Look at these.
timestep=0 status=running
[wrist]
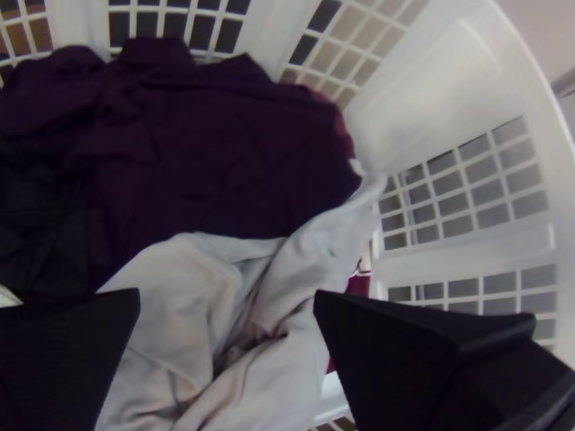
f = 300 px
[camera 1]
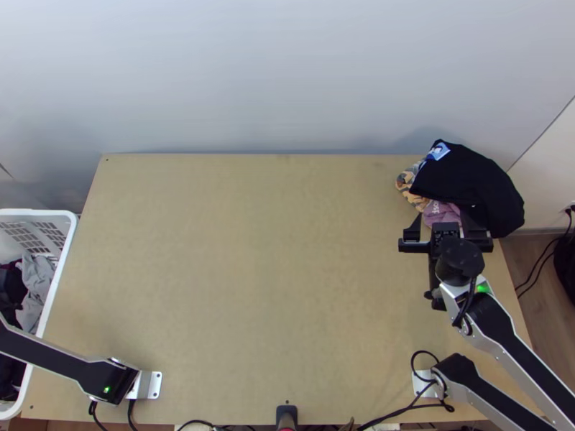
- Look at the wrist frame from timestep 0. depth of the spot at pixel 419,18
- 19.5 centimeters.
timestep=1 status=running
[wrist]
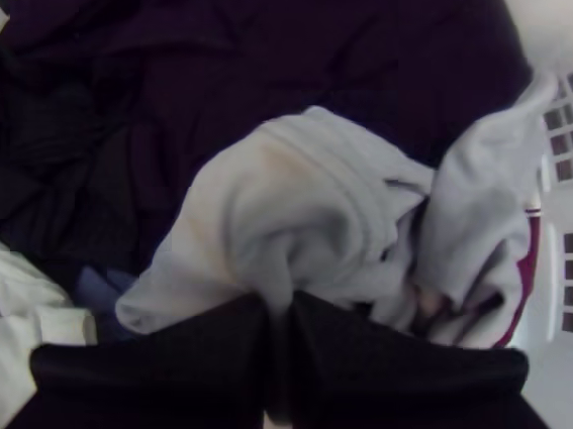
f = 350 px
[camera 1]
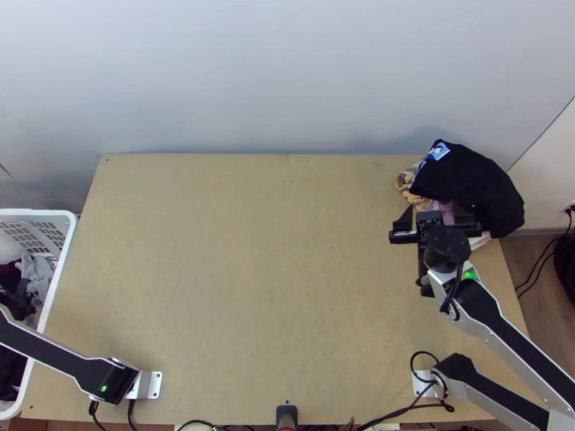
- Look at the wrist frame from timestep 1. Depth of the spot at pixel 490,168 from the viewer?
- 13.0 centimeters.
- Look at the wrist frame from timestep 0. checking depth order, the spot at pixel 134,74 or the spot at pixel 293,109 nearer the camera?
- The spot at pixel 134,74.
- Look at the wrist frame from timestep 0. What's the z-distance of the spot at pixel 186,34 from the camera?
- 18.0 centimeters.
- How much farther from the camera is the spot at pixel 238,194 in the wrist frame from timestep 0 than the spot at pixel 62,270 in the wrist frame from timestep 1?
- 5.8 centimeters.
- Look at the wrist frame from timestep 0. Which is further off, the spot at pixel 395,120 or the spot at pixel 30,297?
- The spot at pixel 395,120.
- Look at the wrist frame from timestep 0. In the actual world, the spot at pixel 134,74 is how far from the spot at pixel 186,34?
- 4.8 centimeters.
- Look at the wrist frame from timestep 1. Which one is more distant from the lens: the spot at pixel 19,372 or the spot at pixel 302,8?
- The spot at pixel 302,8.
